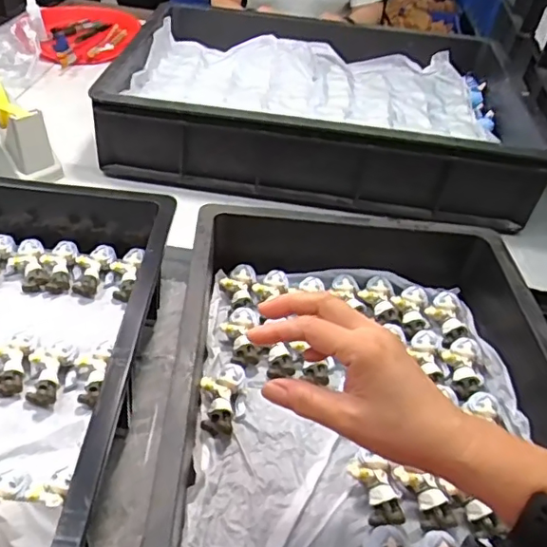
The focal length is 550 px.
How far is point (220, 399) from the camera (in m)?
0.47
